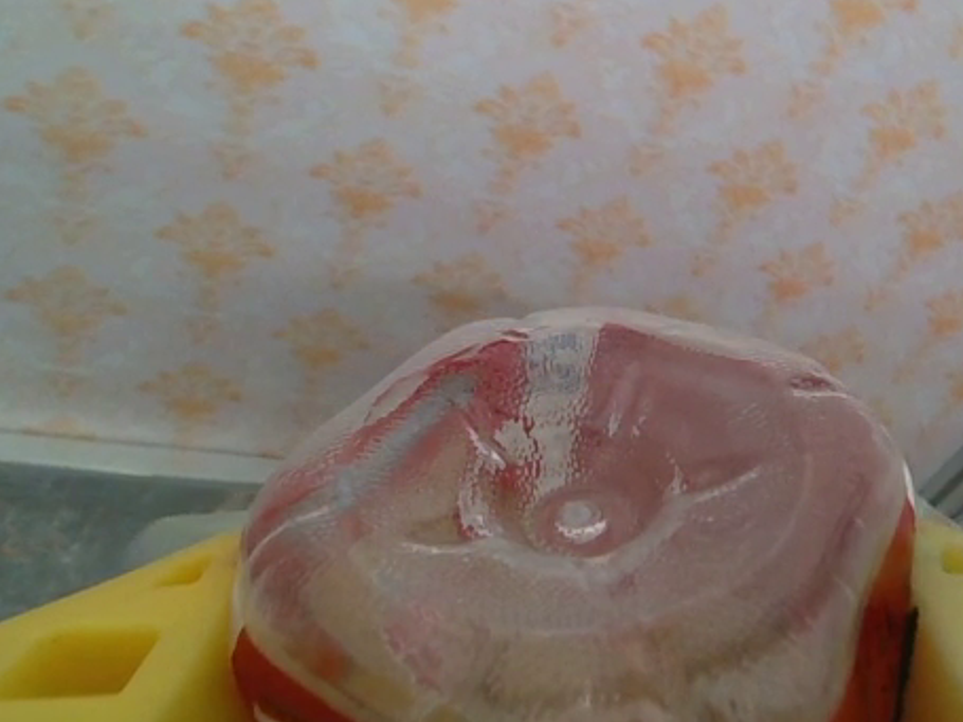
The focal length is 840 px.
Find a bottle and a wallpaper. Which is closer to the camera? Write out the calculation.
Bottle: at (604, 540), depth ≈ 7.0 cm
Wallpaper: at (322, 62), depth ≈ 40.7 cm
Comparison: 7.0 < 40.7
Answer: bottle
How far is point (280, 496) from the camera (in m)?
0.083
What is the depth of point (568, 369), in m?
0.083
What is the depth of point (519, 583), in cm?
6.7
